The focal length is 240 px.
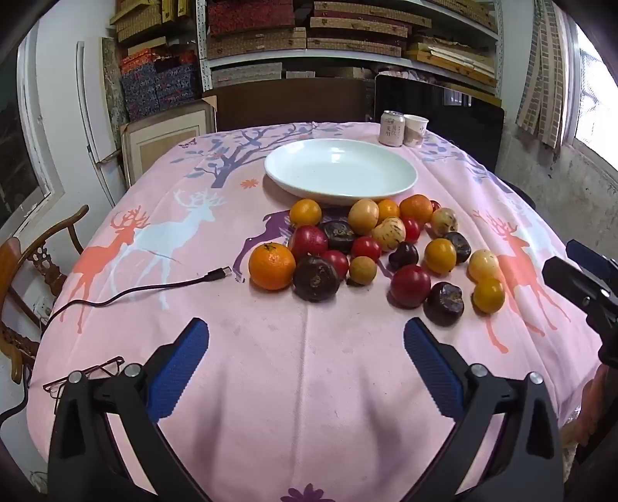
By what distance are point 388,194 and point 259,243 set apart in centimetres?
17.4

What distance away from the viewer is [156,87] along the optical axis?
0.960 meters

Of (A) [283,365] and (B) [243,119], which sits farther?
(B) [243,119]

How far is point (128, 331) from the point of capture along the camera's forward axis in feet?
0.600

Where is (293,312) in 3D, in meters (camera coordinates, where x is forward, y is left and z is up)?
(0.209, 0.010, -0.052)

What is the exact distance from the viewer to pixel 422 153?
0.517 metres

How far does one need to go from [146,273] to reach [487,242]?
0.450 m

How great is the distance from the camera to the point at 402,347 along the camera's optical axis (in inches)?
7.00

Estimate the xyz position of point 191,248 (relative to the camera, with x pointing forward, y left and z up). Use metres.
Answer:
(0.271, 0.142, 0.007)

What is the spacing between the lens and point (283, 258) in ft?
0.699

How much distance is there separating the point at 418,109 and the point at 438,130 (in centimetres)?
18.9

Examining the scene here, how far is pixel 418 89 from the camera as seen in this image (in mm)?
950

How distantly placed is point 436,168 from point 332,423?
0.509 m

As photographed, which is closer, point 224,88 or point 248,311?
point 248,311

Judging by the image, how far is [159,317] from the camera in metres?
0.198

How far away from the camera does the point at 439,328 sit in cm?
18.7

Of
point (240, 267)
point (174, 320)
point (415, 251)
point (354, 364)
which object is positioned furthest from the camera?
point (240, 267)

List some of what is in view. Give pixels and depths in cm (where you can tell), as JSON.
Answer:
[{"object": "empty white plate", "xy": [341, 170], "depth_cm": 40.6}, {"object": "black USB cable", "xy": [155, 288]}, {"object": "wooden chair", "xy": [35, 263]}, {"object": "pink deer-print tablecloth", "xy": [270, 348], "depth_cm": 18.3}, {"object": "paper cup", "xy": [415, 131], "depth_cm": 51.6}, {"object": "drink can", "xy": [391, 128], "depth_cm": 51.2}]
